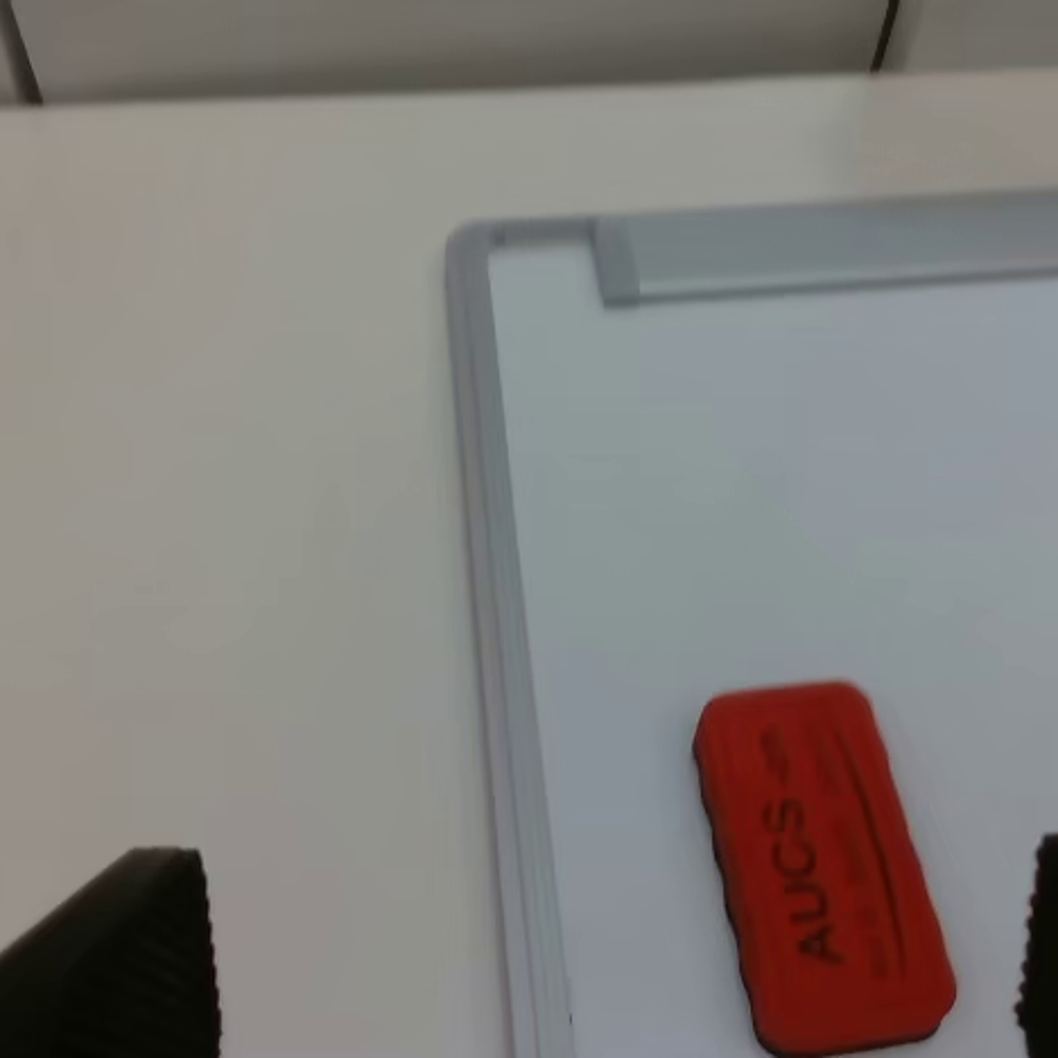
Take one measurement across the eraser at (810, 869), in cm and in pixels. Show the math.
True size ≈ 5.8 cm
Endpoints: (724, 889), (911, 847)
Size in pixels = √((911 - 724)² + (889 - 847)²) = 192 px
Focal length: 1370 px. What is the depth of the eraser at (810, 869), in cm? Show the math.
Distance = focal length · true size / size in pixels = 1370 · 5.8 / 192 = 41.4 cm
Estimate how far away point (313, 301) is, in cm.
55.2
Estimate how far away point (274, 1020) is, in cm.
40.0
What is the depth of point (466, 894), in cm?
42.5
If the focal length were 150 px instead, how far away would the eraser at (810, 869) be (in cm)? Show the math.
Distance = focal length · true size / size in pixels = 150 · 5.8 / 192 = 4.5 cm
